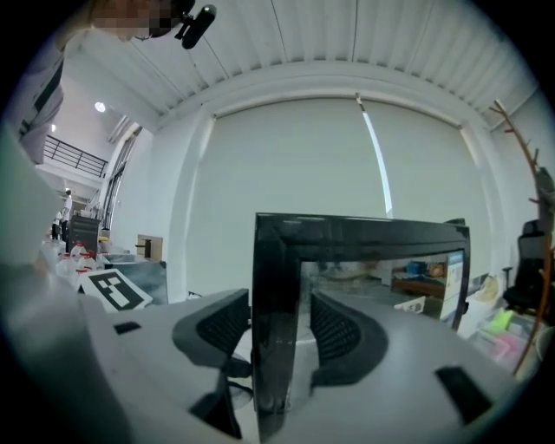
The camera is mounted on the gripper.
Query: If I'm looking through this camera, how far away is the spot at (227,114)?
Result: 1276 mm
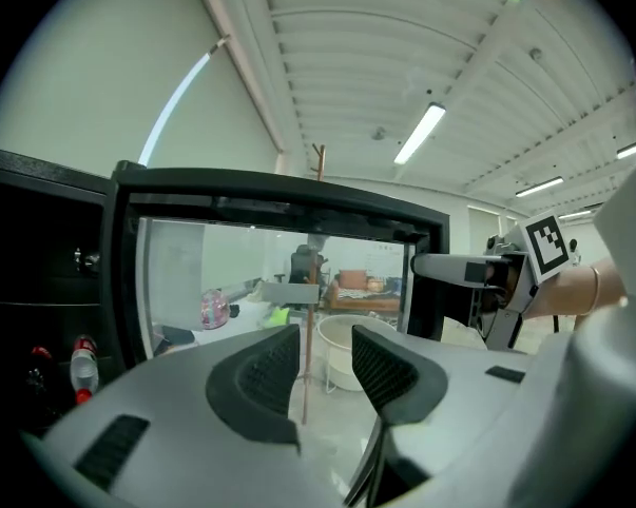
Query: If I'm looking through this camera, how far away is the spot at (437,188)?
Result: 2945 mm
